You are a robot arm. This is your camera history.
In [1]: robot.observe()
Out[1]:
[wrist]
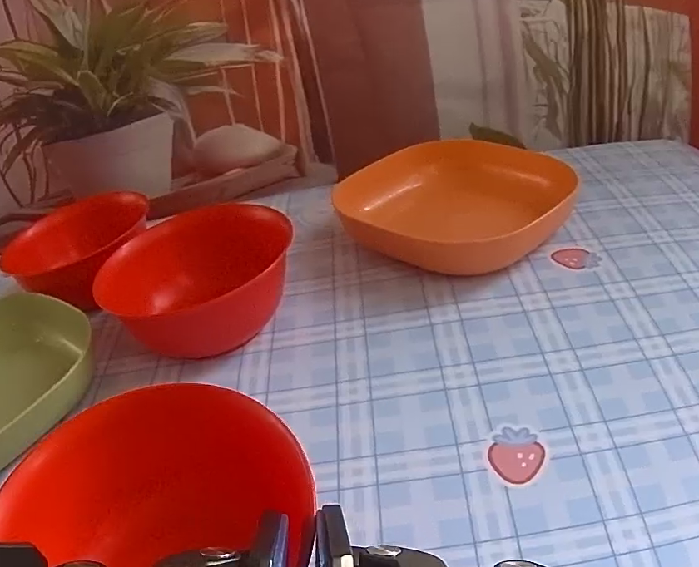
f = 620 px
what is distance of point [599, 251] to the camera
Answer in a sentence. The camera is 37.3cm from point [599, 251].
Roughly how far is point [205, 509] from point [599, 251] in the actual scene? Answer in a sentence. My estimate is 29.4cm.
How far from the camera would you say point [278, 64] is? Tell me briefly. Estimated at 58.6cm.
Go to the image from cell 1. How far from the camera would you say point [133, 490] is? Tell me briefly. About 18.8cm.
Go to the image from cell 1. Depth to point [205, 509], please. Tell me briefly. Estimated at 18.1cm.
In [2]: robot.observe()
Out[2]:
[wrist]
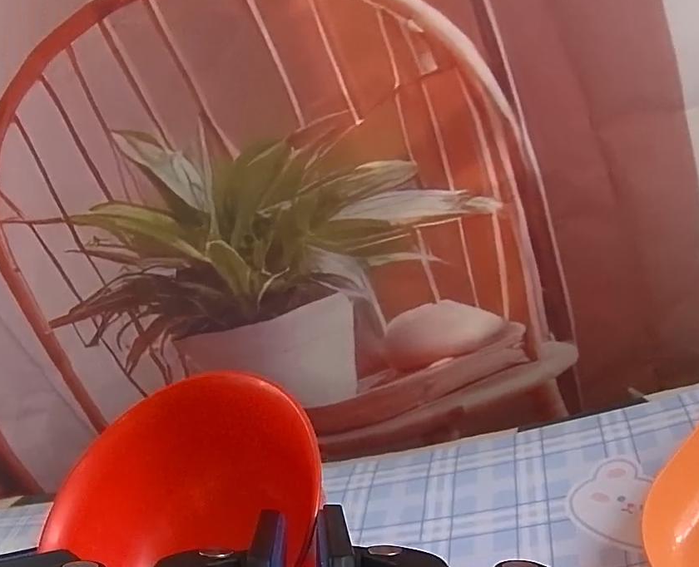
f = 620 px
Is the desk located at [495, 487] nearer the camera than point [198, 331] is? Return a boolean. true
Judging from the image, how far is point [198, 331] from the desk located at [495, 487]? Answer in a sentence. It's about 25.8cm.
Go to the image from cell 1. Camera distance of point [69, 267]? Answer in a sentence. Its depth is about 37.0cm.
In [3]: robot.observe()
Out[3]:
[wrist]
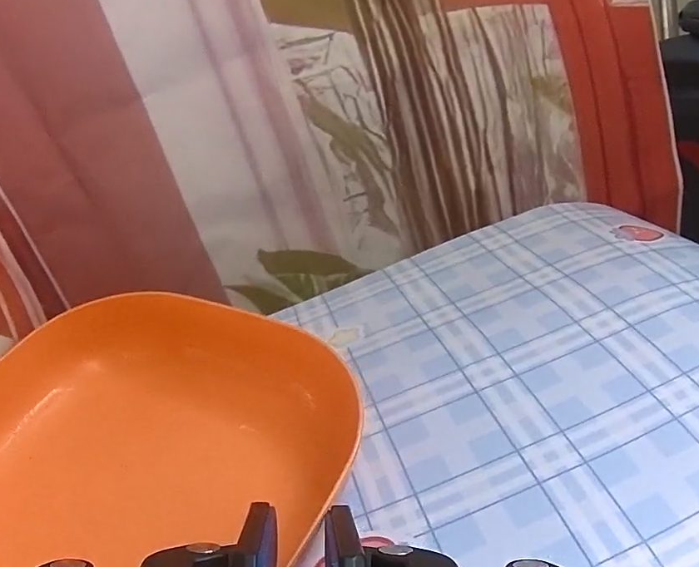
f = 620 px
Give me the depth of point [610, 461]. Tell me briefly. Looks like 17.5cm.
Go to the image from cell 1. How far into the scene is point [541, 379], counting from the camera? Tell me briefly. 28.9cm or so.
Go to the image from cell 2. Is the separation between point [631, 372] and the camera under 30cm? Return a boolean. false
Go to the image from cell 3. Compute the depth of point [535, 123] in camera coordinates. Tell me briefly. Around 43.4cm.
